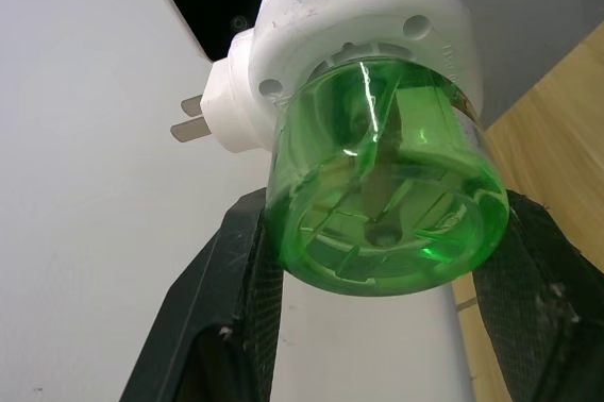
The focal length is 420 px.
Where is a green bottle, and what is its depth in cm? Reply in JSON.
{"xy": [388, 202], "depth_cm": 7.3}
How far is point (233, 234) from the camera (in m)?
0.072
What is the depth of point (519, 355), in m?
0.070
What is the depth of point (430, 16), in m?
0.085
